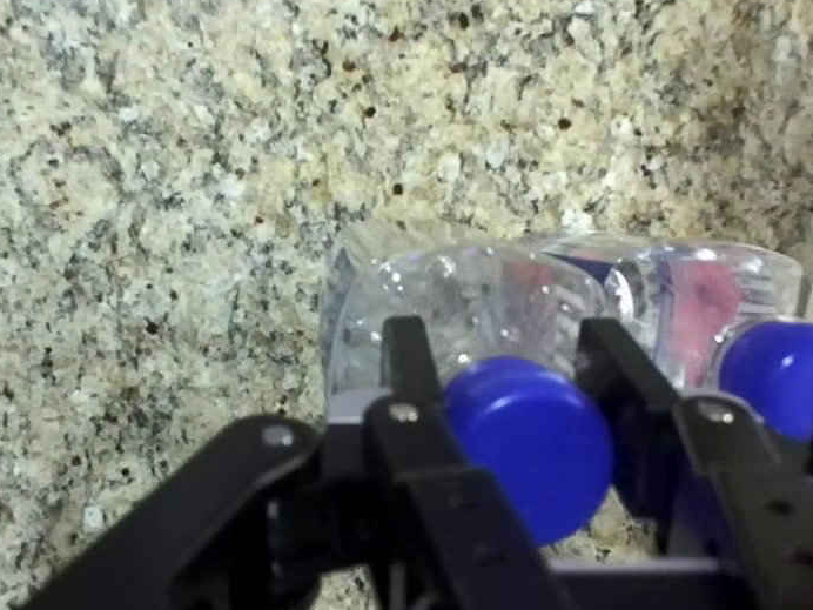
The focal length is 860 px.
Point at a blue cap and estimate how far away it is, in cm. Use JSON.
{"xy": [530, 427], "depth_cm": 14.7}
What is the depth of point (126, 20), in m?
0.337
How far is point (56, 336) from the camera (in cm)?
34.7
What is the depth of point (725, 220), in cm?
36.9
